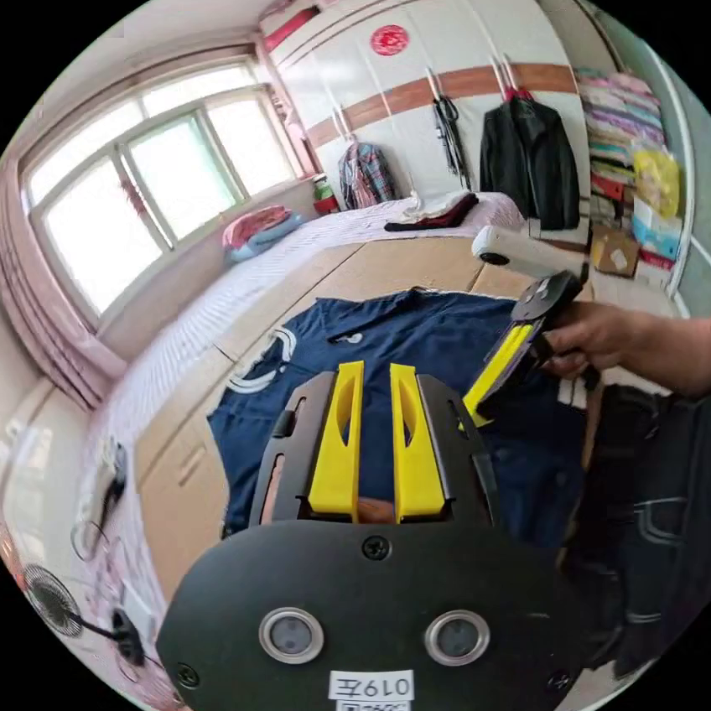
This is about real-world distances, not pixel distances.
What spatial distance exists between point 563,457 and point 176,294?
3.12 metres

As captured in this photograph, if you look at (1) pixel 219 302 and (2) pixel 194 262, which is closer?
(1) pixel 219 302

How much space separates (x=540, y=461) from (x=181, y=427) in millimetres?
968

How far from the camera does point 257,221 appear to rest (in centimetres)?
215.0

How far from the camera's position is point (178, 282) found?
215.9 cm

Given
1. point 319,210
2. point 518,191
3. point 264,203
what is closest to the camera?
point 518,191

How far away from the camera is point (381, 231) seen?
1239 mm

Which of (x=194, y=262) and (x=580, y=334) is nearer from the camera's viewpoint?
(x=580, y=334)

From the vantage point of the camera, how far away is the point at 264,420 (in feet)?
1.68

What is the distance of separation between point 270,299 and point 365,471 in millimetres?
952

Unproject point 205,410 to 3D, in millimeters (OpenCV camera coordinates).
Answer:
(-487, 171, 669)

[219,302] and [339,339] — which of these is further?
[219,302]

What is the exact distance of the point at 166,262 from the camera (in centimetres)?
203.3

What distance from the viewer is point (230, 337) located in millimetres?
968

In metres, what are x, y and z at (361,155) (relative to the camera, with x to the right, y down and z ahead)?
(0.038, -2.250, 2.119)

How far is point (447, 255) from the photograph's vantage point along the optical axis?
75.1 centimetres

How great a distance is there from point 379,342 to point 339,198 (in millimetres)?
3165

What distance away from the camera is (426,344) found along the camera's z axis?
1.599ft

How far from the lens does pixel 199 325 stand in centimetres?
145.9

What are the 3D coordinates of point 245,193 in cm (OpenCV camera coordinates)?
(-153.4, -222.9, 263.1)

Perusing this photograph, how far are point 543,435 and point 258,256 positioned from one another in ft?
7.99

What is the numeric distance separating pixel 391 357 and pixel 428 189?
2.61 meters

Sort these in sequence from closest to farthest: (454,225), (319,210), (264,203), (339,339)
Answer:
1. (339,339)
2. (454,225)
3. (264,203)
4. (319,210)
